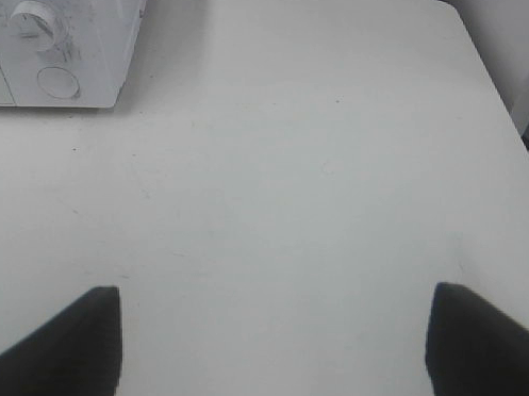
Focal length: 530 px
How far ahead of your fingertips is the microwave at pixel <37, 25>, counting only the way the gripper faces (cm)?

Estimated 34.6 cm.

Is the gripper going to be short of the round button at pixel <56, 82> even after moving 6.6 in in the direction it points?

yes

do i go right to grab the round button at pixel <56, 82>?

no

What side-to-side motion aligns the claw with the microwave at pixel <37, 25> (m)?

I'd say 0.181 m left.

